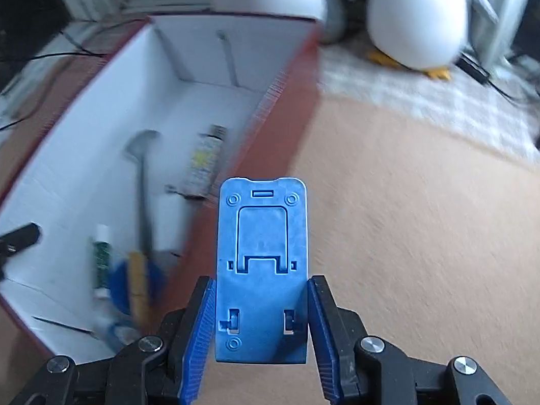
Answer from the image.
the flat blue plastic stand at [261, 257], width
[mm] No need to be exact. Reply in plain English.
36 mm, roughly.

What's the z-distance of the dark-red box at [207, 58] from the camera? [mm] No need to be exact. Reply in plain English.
321 mm or so.

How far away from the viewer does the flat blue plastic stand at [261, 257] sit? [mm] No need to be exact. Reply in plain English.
Roughly 122 mm.

